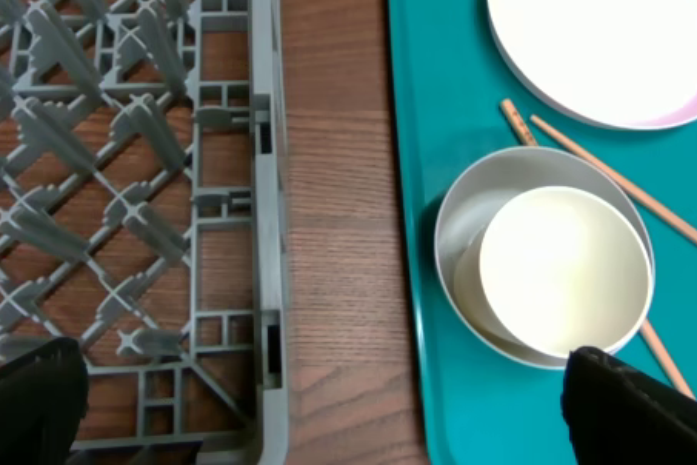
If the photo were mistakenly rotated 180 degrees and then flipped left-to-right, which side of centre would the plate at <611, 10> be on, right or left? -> right
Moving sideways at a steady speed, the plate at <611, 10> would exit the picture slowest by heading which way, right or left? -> left
